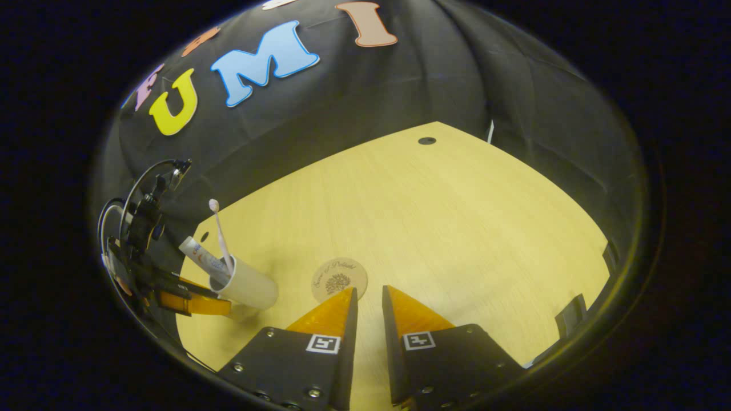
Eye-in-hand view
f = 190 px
What distance is the spot at (364, 294) from the camera at, in cm? Round it. -> About 23 centimeters
Estimate depth: the spot at (266, 309). Use cm. Round it. -> About 24 centimeters
What's the depth to the spot at (444, 129), in cm? Round it. -> About 55 centimeters
Farther one, the spot at (517, 155) or the spot at (437, 227)? -> The spot at (517, 155)
What distance separates the spot at (494, 216) from the camera, in cm? Round it. -> About 26 centimeters
how far away is the spot at (312, 302) from the camera in this shot
Use cm. Round it. -> About 24 centimeters
